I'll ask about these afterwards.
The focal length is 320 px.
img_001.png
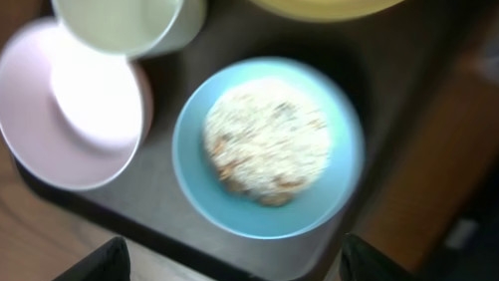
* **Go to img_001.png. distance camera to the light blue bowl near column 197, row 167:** 23.9 cm
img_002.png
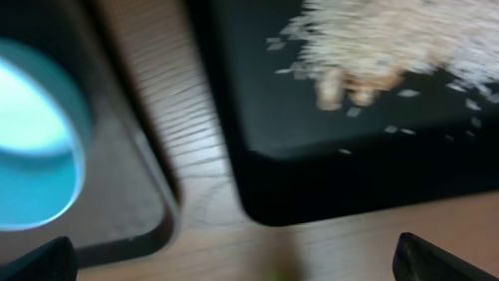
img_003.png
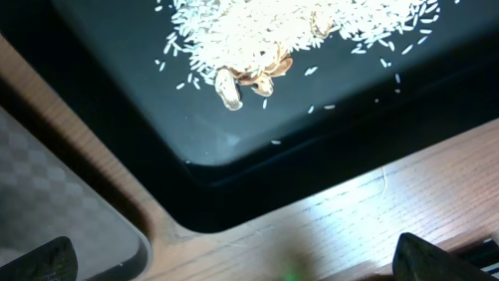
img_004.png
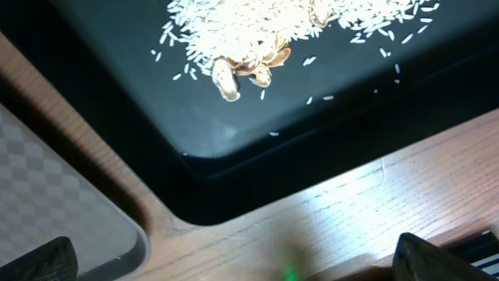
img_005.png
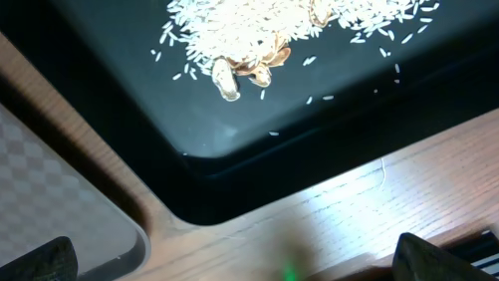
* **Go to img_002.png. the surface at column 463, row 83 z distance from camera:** 20.9 cm
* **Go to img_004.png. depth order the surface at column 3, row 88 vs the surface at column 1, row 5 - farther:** The surface at column 3, row 88
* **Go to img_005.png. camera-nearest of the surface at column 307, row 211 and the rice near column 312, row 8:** The rice near column 312, row 8
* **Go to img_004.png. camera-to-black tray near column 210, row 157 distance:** 23.3 cm
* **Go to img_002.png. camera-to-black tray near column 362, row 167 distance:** 23.5 cm
